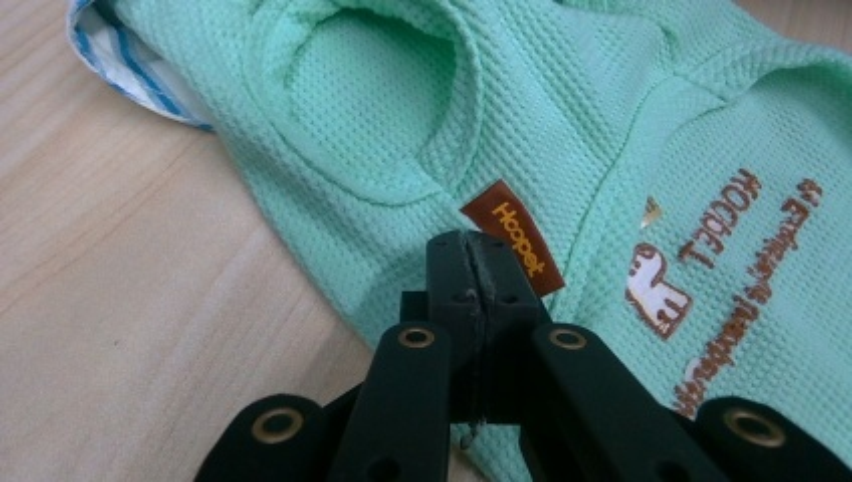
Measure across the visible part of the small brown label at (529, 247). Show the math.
Real size ≈ 2.8 cm
Edge pixels: (482, 195), (563, 285)
Apparent size = √((563 - 482)² + (285 - 195)²) = 121 px
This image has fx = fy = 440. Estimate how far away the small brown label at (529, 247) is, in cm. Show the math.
Depth = focal length × real size / apparent size = 440 × 2.8 / 121 = 10.2 cm
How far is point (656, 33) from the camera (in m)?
0.152
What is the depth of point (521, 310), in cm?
7.4
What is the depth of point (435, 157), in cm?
11.4
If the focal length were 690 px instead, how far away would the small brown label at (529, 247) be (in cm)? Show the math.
Depth = focal length × real size / apparent size = 690 × 2.8 / 121 = 16.0 cm
